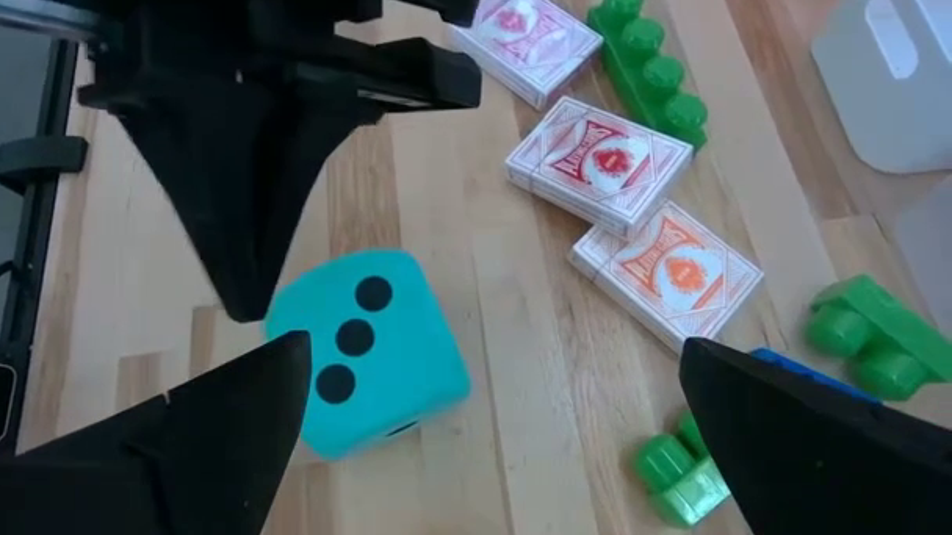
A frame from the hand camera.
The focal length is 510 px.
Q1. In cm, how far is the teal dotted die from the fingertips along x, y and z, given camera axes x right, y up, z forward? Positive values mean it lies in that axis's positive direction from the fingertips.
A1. (-3.7, -2.7, 11.2)

